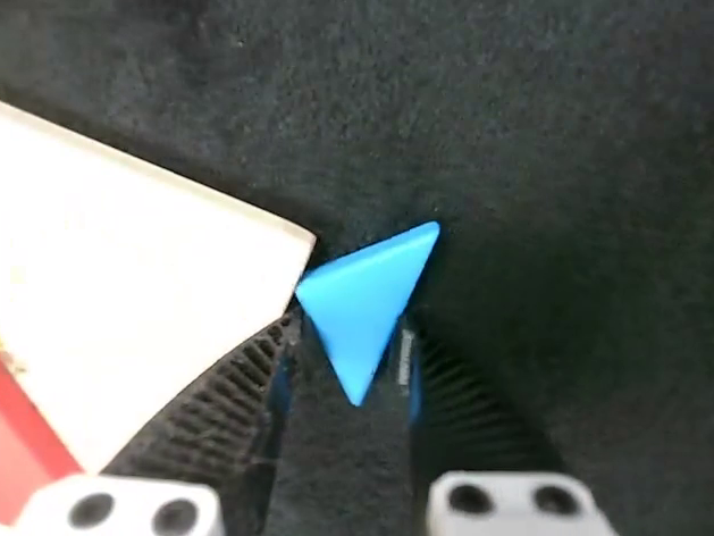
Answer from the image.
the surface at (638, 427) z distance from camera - 5.5 inches
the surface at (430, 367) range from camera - 4.3 inches
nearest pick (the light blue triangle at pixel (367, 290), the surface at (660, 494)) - The light blue triangle at pixel (367, 290)
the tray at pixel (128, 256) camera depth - 4.7 inches
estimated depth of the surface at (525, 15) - 4.1 inches
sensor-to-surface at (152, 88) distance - 4.2 inches
